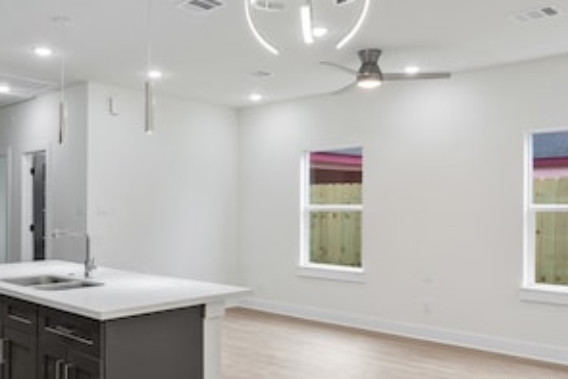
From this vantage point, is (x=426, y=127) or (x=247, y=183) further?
(x=247, y=183)

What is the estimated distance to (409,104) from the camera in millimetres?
6518

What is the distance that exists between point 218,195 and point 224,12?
12.8 feet

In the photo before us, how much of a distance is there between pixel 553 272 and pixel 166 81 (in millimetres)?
4269

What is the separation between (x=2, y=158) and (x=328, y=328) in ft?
16.9

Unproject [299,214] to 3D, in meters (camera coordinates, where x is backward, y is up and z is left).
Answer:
(-7.57, -0.33, -0.17)

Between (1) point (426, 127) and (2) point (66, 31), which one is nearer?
(2) point (66, 31)

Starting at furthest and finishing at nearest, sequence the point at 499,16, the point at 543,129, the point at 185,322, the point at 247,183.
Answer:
the point at 247,183 → the point at 543,129 → the point at 499,16 → the point at 185,322

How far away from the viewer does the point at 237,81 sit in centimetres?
650

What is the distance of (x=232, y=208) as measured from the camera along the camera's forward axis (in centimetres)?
809

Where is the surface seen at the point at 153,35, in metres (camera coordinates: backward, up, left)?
(-4.75, 1.20, 1.04)

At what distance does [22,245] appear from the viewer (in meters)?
7.61

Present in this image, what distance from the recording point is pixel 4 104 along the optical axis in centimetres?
791

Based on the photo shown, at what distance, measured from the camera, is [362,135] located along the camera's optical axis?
691cm

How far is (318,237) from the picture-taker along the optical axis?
295 inches

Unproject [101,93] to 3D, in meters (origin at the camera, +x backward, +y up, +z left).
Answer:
(-6.54, 1.05, 2.03)

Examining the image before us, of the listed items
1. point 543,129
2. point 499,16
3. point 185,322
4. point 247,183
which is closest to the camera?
point 185,322

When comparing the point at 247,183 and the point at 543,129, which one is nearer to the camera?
the point at 543,129

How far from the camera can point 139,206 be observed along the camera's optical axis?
6893 mm

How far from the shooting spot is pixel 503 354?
5681 millimetres

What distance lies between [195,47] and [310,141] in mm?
2635

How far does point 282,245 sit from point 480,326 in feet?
8.77

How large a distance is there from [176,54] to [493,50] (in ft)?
8.95
